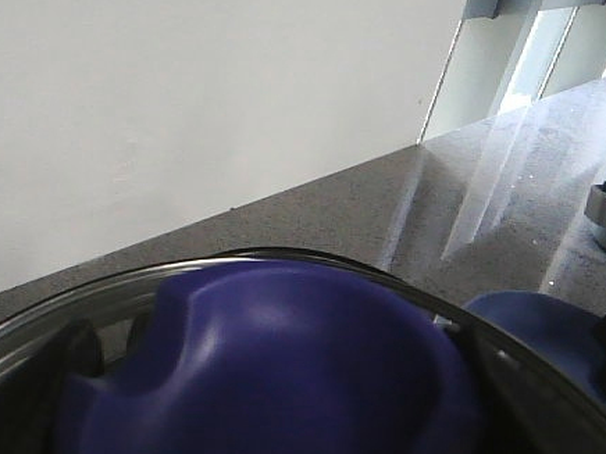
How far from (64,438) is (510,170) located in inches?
34.30

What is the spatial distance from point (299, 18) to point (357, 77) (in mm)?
142

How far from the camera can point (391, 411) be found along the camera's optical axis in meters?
0.097

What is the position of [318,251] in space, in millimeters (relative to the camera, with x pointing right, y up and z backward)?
(14, -21, -590)

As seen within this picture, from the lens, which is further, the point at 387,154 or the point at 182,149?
the point at 387,154

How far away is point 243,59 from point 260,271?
477 millimetres

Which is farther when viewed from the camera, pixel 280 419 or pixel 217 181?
pixel 217 181

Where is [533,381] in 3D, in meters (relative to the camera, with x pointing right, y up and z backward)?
(0.032, -0.022, -0.101)

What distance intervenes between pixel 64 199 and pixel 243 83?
18.1 centimetres

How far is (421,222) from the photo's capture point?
2.396 feet

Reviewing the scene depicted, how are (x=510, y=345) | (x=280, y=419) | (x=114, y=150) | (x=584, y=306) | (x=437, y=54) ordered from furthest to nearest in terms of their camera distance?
(x=437, y=54)
(x=584, y=306)
(x=114, y=150)
(x=510, y=345)
(x=280, y=419)

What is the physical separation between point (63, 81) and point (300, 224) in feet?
0.976

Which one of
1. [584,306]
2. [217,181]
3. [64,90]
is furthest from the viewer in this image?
[584,306]

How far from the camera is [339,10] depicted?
625 millimetres

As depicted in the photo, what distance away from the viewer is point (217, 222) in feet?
2.100

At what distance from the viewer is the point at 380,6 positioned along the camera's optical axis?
2.204 feet

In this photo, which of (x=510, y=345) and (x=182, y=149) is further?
(x=182, y=149)

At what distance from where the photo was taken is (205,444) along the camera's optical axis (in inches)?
3.59

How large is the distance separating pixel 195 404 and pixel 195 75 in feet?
1.510

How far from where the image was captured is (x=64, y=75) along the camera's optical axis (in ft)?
1.420

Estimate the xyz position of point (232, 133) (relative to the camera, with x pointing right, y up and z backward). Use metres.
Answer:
(-0.062, 0.083, -0.603)

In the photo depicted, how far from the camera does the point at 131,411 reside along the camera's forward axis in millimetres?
90

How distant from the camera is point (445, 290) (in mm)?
634
